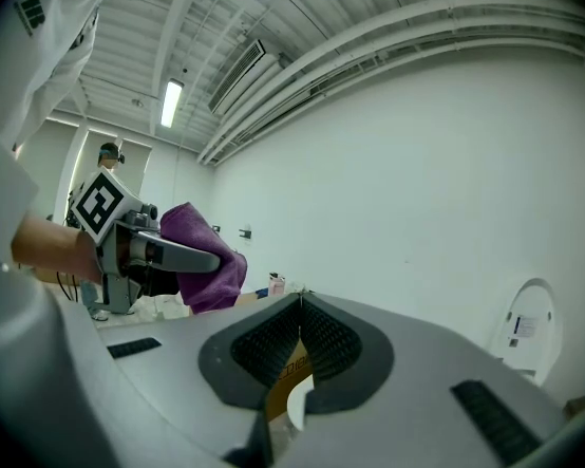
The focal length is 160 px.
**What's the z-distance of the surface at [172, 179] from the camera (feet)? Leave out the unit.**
10.2

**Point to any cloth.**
[228, 275]

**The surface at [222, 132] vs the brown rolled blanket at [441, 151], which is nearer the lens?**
no brown rolled blanket in view

